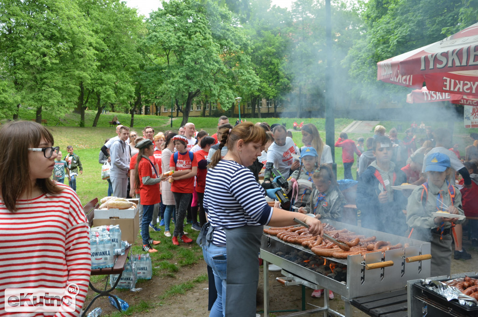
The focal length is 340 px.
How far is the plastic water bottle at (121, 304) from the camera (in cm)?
452.7
